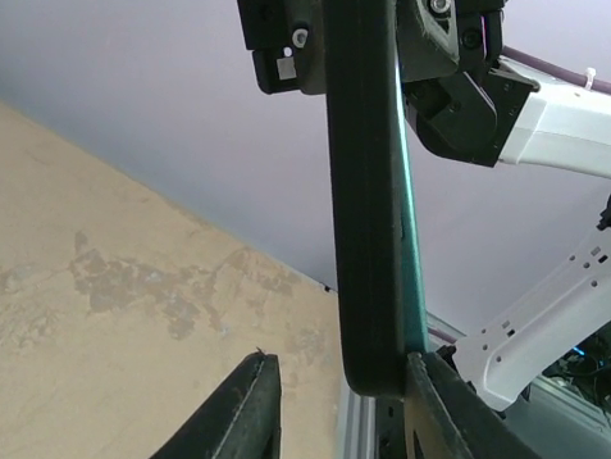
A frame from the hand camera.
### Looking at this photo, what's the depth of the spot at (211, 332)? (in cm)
57.3 centimeters.

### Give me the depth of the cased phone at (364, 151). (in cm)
9.2 centimeters.

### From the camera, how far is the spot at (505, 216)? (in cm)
75.2 centimeters.

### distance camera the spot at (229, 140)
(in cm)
74.5 centimeters.

